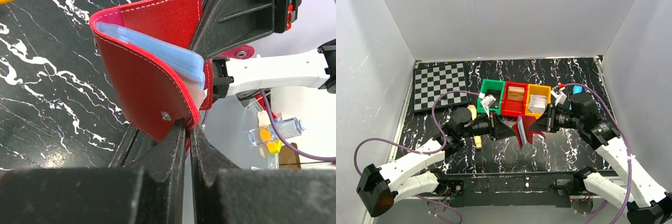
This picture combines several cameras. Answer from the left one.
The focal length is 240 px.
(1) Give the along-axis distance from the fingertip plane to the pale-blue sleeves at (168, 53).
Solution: approximately 2.5 cm
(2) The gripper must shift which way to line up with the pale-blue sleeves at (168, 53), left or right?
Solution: left
